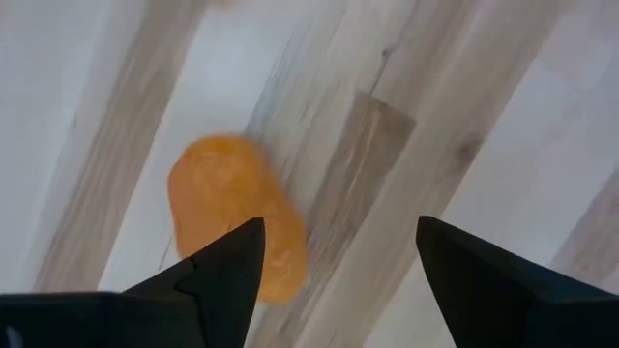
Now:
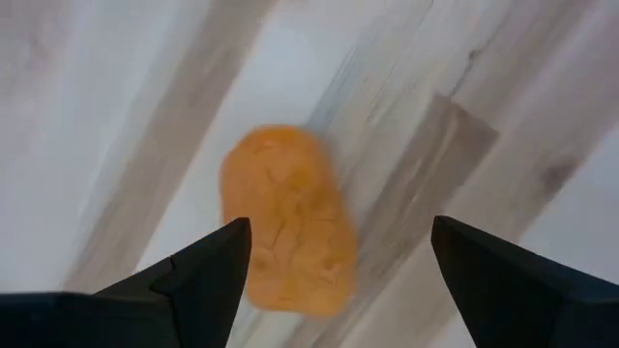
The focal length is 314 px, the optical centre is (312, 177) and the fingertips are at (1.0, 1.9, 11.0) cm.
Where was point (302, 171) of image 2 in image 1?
[242, 176]
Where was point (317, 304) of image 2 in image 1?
[274, 291]
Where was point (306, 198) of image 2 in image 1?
[247, 200]
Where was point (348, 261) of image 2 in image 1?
[298, 249]
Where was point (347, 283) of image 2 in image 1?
[302, 269]
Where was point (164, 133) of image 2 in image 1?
[109, 149]
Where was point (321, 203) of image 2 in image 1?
[262, 202]
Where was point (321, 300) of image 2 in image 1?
[276, 287]
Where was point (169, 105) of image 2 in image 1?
[111, 120]
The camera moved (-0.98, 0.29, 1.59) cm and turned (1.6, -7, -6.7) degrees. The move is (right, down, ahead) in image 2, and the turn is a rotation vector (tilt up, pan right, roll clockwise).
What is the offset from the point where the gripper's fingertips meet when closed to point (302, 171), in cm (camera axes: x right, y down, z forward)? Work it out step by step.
Match in image 1: (242, 176)
Lens distortion: small
Corrected for the turn = (242, 176) rotated by (-1.6, 7, 6.7) degrees = (281, 179)
Shift in x = 281 - 302 = -21 px
Pixels from centre = 281 - 312 = -31 px
Depth = (focal length × move right - pixels from centre × move ahead) / shift = (314 × (-0.98) - (-31) × 1.59) / (-21) = (-307.72 - (-49.29)) / (-21) = -258.43 / (-21) = 12.3 cm
Right of the camera = (x - centre x) × depth / focal length = (302 - 312) × 12.3 / 314 = -0.4 cm
Down from the camera = (y - centre y) × depth / focal length = (171 - 177) × 12.3 / 314 = -0.2 cm
Offset = (right, down, depth) - fingertips = (-0.4, -0.2, 12.3) - (1.0, 1.9, 11.0) = (-1.4, -2.1, 1.3) cm
Is that point where the fingertips would close? no
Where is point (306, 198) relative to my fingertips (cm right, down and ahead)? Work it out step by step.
Match in image 1: (247, 200)
Lens distortion: small
Corrected for the turn = (247, 200) rotated by (-1.6, 7, 6.7) degrees = (283, 203)
Shift in x = 283 - 306 = -23 px
Pixels from centre = 283 - 312 = -29 px
Depth = (focal length × move right - pixels from centre × move ahead) / shift = (314 × (-0.98) - (-29) × 1.59) / (-23) = (-307.72 - (-46.11)) / (-23) = -261.61 / (-23) = 11.4 cm
Right of the camera = (x - centre x) × depth / focal length = (306 - 312) × 11.4 / 314 = -0.2 cm
Down from the camera = (y - centre y) × depth / focal length = (198 - 177) × 11.4 / 314 = 0.8 cm
Offset = (right, down, depth) - fingertips = (-0.2, 0.8, 11.4) - (1.0, 1.9, 11.0) = (-1.2, -1.1, 0.4) cm
Is that point where the fingertips would close? maybe
